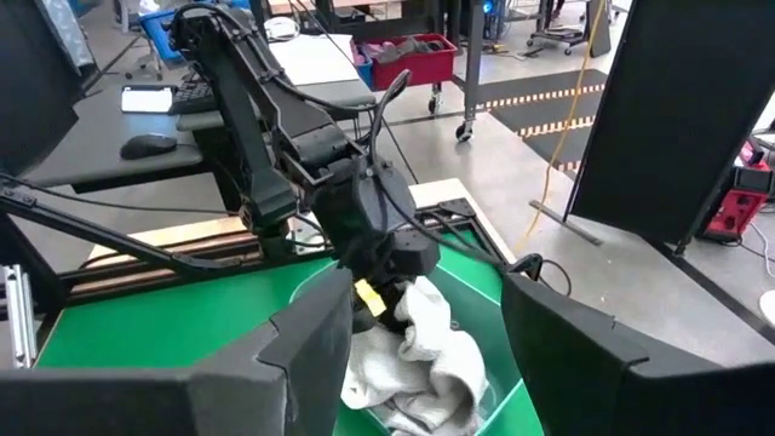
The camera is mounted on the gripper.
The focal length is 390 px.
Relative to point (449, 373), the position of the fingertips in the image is higher.
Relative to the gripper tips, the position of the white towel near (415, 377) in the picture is lower.
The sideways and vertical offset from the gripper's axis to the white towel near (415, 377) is 0.015 meters to the right and 0.256 meters down.
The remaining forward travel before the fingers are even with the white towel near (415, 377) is 0.245 meters.
